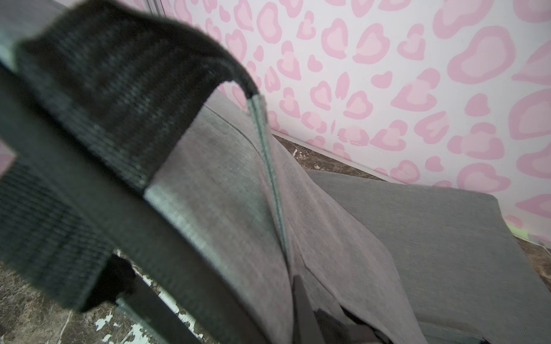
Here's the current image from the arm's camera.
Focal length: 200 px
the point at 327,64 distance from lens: 434 mm.
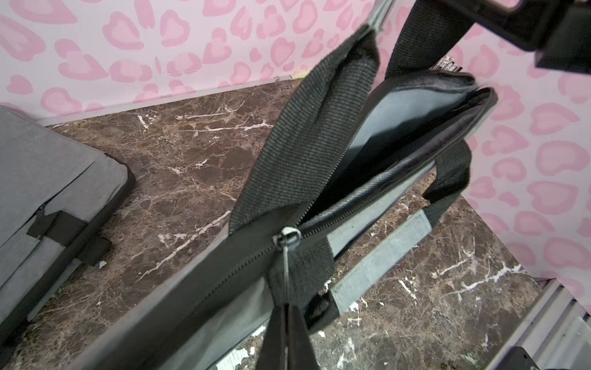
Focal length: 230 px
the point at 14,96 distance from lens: 391 mm.
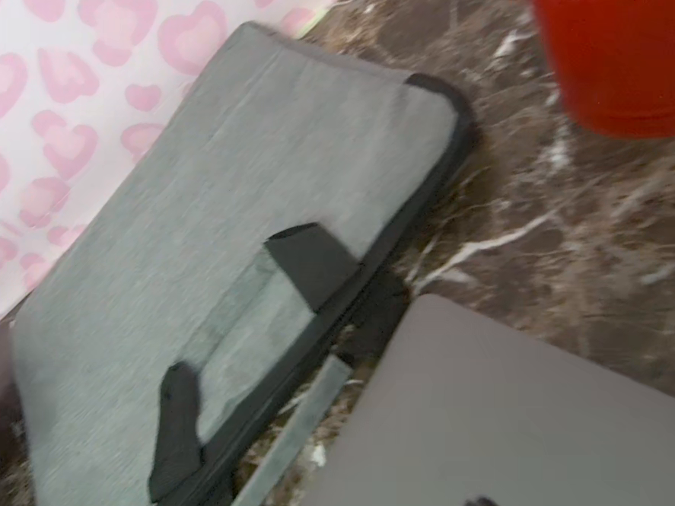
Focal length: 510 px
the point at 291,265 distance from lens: 312 mm.
